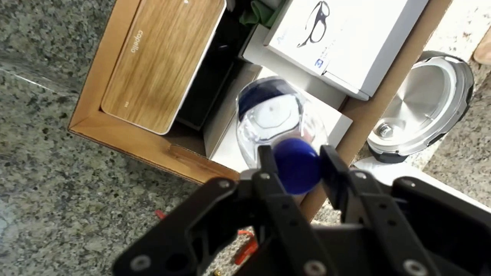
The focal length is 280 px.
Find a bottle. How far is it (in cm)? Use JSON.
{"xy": [280, 124], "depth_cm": 18.2}
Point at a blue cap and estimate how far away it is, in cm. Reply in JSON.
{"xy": [297, 159], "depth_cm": 15.3}
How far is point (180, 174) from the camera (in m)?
0.328
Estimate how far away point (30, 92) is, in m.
0.396
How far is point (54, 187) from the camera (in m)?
0.430
